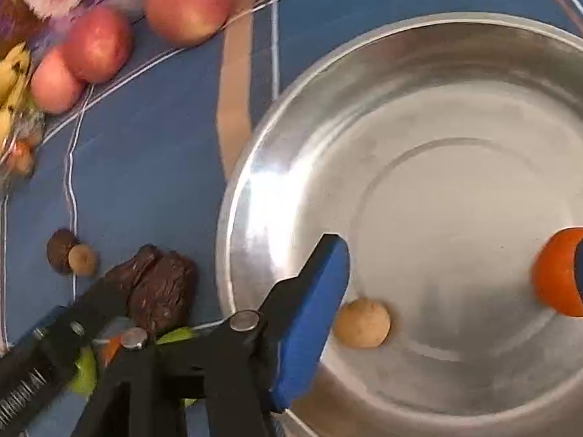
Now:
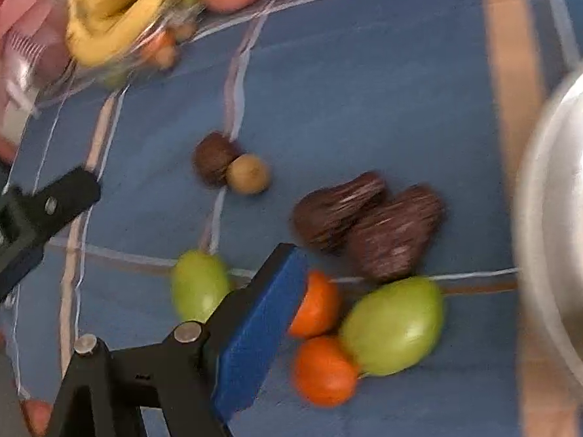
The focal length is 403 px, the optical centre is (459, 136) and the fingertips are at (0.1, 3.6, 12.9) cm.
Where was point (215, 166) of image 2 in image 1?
[61, 258]
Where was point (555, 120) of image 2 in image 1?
[241, 179]
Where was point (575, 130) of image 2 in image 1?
[265, 182]
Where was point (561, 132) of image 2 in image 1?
[247, 189]
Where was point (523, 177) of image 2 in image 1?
[218, 238]
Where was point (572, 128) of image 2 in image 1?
[261, 182]
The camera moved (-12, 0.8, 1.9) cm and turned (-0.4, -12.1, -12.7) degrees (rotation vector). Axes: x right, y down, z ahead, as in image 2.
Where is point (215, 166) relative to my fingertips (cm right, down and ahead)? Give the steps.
In image 1: (61, 258)
Lens distortion: too large to triangulate
Estimated depth ≈ 22.5 cm
Right of the camera ≈ -15.7 cm
Down from the camera ≈ 1.9 cm
From the fingertips = (right, down, depth) − fingertips = (-15.7, 1.9, 22.5) − (0.1, 3.6, 12.9) = (-15.8, -1.7, 9.6) cm
Between the fingers? no
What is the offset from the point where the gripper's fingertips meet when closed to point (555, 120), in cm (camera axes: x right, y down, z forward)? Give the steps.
In image 1: (241, 179)
Lens distortion: too large to triangulate
Estimated depth ≈ 18.5 cm
Right of the camera = (x − centre x) × depth / focal length = (555 − 459) × 18.5 / 403 = 4.4 cm
Down from the camera = (y − centre y) × depth / focal length = (120 − 136) × 18.5 / 403 = -0.7 cm
From the fingertips = (right, down, depth) − fingertips = (4.4, -0.7, 18.5) − (0.1, 3.6, 12.9) = (4.3, -4.3, 5.6) cm
Between the fingers? no
